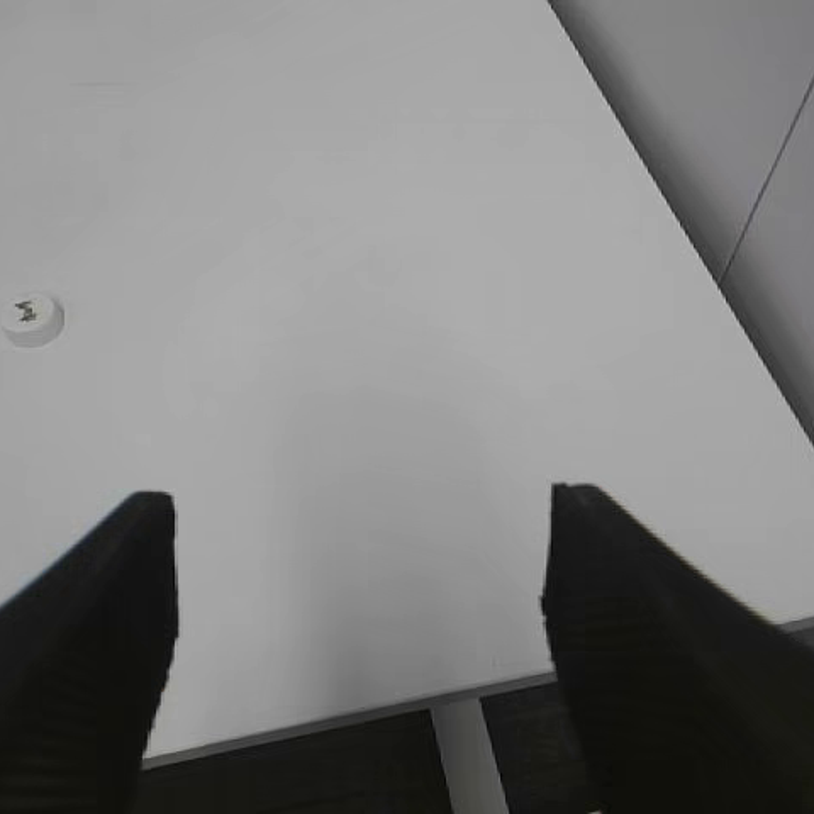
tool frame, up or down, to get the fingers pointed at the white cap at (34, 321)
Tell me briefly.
Go down.

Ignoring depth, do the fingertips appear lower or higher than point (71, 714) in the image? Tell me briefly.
In the image, the fingertips appear higher than point (71, 714).

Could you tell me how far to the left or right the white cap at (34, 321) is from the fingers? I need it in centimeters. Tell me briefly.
Estimate: 16.4 cm to the left.

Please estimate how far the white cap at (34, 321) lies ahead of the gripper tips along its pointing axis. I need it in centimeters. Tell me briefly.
31.0 cm from the fingertips.

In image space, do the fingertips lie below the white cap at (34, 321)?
Yes.

